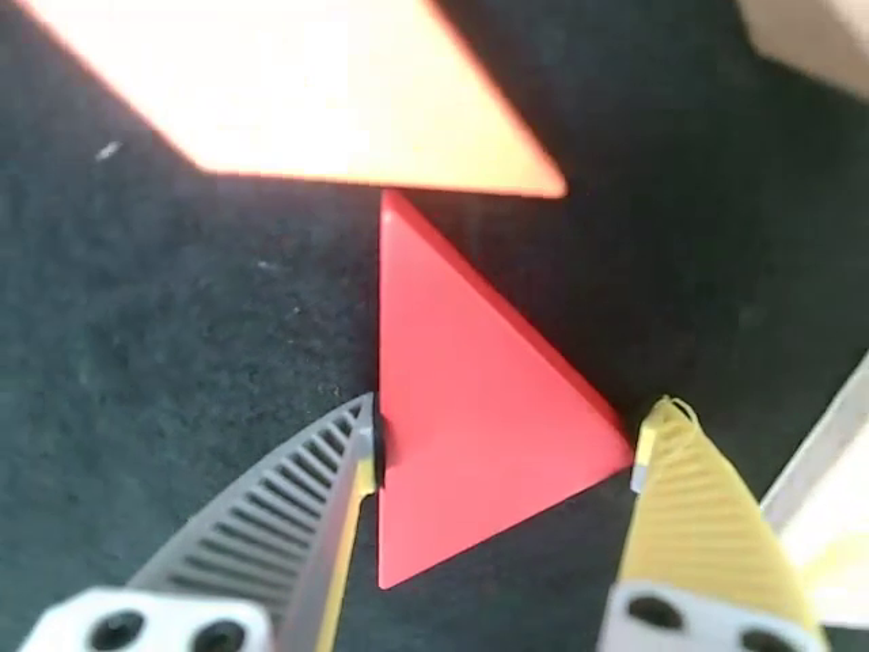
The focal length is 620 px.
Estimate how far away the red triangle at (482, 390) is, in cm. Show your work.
Real size ≈ 3.6 cm
Endpoints: (379, 391), (592, 389)
Size in the image = √((592 - 379)² + (391 - 389)²) = 213 px
Depth = focal length · real size / size in the image = 620 · 3.6 / 213 = 10.5 cm
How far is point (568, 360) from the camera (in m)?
0.10
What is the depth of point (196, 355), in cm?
10.7
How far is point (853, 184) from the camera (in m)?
0.08
